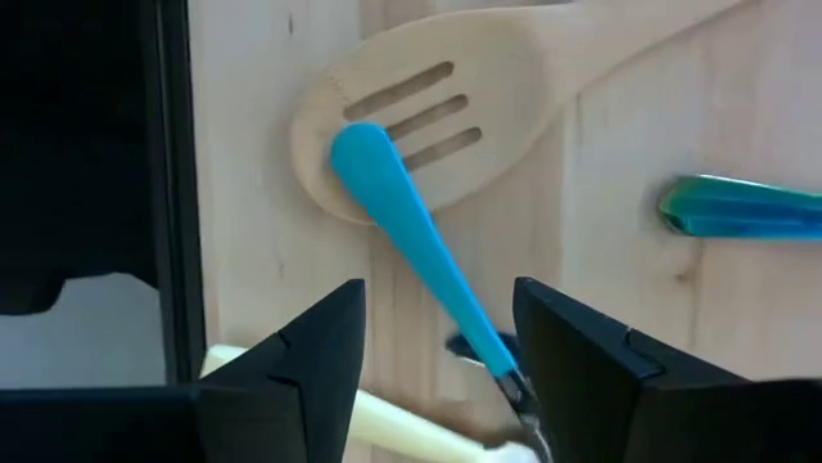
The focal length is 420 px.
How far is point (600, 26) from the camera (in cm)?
13.5
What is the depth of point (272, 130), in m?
0.157
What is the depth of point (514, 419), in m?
0.152
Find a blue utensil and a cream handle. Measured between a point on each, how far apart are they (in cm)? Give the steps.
Blue utensil: at (418, 264), depth ~ 14.5 cm
Cream handle: at (385, 418), depth ~ 15.5 cm
Gap across the image ~ 5.9 cm
Depth gap = 15.5 - 14.5 = 1.0 cm
Straight-line distance = sqrt(gap across the image**2 + depth gap**2) = sqrt(5.9**2 + 1.0**2) = 6.0 cm
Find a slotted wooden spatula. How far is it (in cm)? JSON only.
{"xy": [425, 111], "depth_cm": 14.7}
